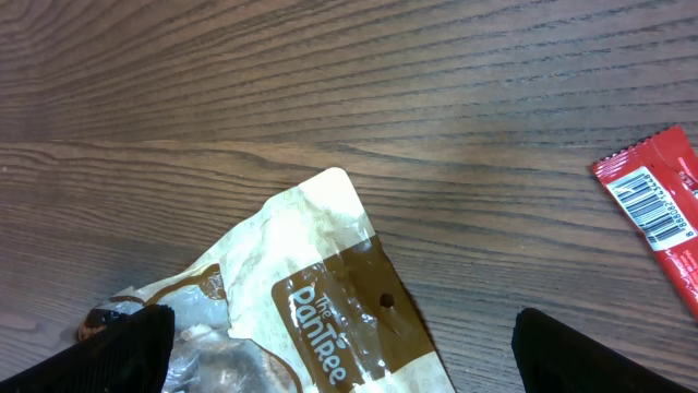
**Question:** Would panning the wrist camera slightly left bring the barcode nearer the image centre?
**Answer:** no

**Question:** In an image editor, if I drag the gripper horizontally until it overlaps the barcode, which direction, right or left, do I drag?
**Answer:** right

